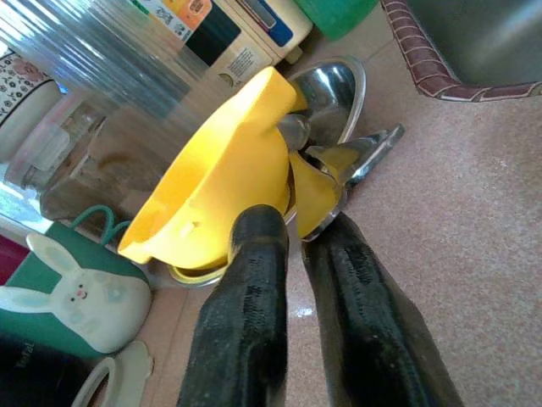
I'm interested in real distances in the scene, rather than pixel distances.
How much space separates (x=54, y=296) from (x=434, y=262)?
0.230m

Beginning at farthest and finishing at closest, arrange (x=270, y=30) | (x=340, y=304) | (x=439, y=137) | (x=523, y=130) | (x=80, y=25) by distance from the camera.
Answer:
(x=270, y=30) → (x=80, y=25) → (x=439, y=137) → (x=523, y=130) → (x=340, y=304)

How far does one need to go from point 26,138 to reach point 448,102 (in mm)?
299

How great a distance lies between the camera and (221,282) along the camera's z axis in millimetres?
68

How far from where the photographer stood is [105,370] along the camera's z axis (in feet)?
0.791

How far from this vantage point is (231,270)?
0.070 meters

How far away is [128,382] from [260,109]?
0.192m

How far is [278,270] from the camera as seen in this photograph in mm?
68

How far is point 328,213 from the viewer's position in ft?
0.290

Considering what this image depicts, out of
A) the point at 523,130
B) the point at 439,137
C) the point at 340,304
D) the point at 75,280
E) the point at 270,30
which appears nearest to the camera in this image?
the point at 340,304

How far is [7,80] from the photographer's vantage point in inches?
10.31

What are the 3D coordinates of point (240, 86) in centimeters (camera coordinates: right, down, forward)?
(-3.3, -12.0, 34.7)

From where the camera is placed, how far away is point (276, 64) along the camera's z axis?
1.146ft

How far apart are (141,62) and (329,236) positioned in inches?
10.34

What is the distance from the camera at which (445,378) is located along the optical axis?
0.185ft

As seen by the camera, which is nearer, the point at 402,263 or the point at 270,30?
the point at 402,263

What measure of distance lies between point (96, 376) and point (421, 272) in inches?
9.46

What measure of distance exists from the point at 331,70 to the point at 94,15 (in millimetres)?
198

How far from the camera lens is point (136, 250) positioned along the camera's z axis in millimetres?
184

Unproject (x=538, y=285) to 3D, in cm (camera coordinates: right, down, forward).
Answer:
(6.7, 2.1, 8.5)

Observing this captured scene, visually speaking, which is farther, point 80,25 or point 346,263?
point 80,25

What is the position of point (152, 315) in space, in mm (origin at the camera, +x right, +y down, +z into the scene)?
(-92, 86, 259)

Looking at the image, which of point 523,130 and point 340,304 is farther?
point 523,130
